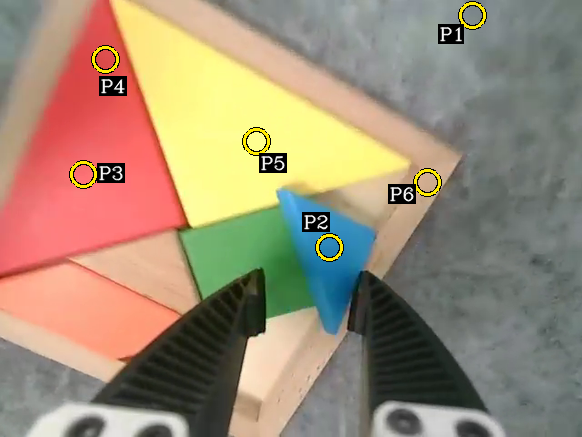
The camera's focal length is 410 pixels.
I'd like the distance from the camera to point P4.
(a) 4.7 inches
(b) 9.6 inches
(a)
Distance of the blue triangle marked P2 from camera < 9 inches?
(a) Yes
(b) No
(a)
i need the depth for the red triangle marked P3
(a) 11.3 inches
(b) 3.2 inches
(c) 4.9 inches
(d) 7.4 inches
(c)
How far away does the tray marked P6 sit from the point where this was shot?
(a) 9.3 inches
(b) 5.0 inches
(b)
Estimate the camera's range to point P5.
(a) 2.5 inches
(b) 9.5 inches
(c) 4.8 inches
(c)
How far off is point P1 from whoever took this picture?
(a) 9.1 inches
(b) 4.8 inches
(b)
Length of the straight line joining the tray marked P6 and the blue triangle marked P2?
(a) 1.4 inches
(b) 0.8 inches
(a)
